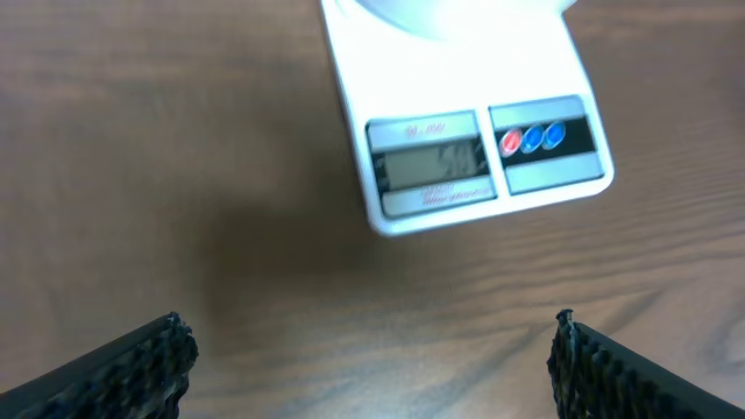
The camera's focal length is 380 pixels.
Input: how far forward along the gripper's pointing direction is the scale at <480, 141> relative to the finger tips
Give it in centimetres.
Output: Still 14.1 centimetres.
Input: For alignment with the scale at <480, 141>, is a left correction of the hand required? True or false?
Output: false
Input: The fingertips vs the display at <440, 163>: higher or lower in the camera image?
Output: In the camera image, the fingertips appear lower than the display at <440, 163>.
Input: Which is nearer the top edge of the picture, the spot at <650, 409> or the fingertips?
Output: The fingertips are nearer the top of the picture than the spot at <650, 409>.
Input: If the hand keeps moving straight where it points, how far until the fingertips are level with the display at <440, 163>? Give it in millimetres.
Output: Around 130 millimetres forward.
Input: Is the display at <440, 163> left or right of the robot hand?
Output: Looks like right.
